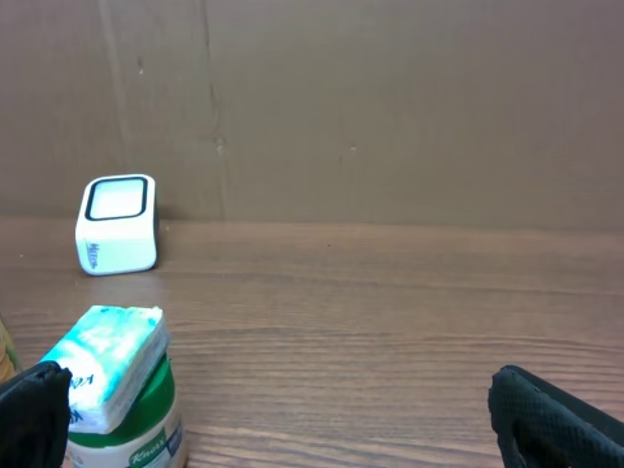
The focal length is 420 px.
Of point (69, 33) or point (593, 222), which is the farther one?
point (593, 222)

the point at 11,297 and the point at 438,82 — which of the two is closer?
the point at 11,297

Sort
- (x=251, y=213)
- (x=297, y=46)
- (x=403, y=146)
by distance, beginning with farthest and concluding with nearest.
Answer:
1. (x=251, y=213)
2. (x=403, y=146)
3. (x=297, y=46)

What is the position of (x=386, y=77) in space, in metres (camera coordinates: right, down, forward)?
(0.095, -0.201, 0.545)

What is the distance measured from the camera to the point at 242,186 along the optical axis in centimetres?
62.8

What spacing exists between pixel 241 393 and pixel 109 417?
153 millimetres

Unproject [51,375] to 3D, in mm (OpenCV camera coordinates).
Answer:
(-53, 28, 82)

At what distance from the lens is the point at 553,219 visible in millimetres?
611

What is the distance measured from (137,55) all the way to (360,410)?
521 millimetres

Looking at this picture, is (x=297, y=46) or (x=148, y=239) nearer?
(x=148, y=239)

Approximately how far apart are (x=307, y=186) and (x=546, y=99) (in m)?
0.327

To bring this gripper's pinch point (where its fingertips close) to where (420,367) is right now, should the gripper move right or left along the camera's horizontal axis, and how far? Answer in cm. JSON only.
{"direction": "right", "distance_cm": 9.7}

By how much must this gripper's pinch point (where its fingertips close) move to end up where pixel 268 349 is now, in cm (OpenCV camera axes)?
(-3.5, 7.0, 28.8)

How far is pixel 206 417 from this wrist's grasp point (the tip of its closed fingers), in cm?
25.2

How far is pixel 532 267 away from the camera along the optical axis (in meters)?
0.517

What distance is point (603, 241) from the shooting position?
0.584 m

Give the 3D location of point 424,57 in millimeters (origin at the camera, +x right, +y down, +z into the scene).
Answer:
(139, -220, 531)

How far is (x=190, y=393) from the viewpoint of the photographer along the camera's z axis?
333mm

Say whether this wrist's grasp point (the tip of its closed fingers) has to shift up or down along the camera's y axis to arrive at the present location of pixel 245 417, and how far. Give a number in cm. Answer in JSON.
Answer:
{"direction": "down", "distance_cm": 10.3}

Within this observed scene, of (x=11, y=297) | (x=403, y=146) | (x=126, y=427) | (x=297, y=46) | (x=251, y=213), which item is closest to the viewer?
(x=126, y=427)

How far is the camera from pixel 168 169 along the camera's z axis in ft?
2.054

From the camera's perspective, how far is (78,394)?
19.1 cm

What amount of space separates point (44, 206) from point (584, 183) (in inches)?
32.16

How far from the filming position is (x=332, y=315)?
430mm

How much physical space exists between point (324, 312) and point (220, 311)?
0.353ft

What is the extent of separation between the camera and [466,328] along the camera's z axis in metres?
0.412

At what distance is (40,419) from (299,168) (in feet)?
1.795
